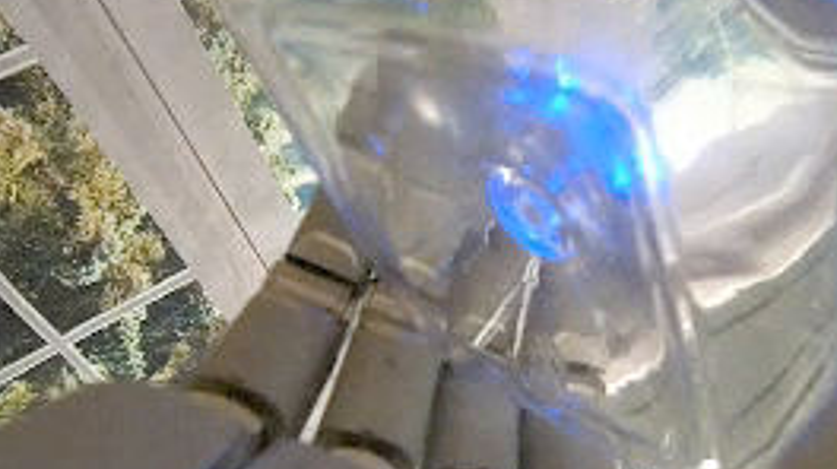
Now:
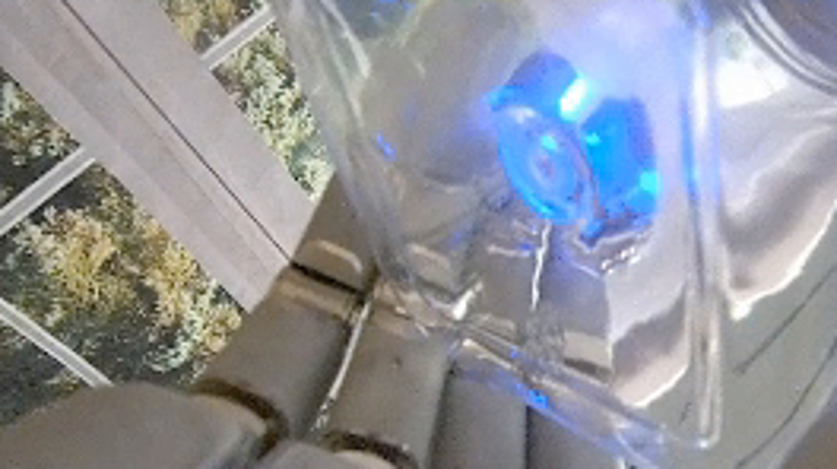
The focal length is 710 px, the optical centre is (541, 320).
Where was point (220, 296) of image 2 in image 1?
[146, 224]
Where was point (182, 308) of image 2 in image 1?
[103, 228]
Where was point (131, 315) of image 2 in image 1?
[47, 224]
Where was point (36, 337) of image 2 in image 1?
out of view
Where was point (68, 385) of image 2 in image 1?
out of view
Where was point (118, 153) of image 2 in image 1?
[64, 60]
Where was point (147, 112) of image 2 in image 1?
[103, 26]
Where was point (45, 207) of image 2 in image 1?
out of view
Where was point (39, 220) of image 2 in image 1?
out of view
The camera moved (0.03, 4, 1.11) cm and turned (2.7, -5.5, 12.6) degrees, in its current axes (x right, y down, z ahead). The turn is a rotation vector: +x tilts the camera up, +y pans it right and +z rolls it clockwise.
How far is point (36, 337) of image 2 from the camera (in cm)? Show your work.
Match in image 1: out of view, so can't triangulate
Estimated depth ≈ 53.2 cm
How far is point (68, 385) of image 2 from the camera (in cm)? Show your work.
Match in image 1: out of view, so can't triangulate
Estimated depth ≈ 55.7 cm
